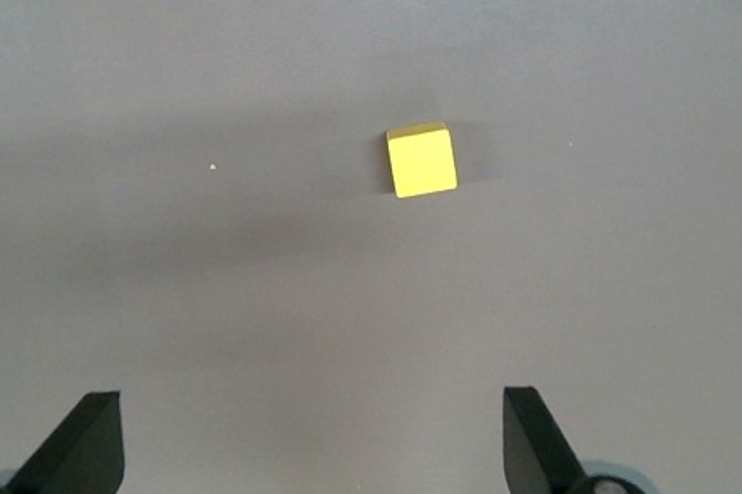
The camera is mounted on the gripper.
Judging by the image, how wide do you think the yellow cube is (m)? 0.054
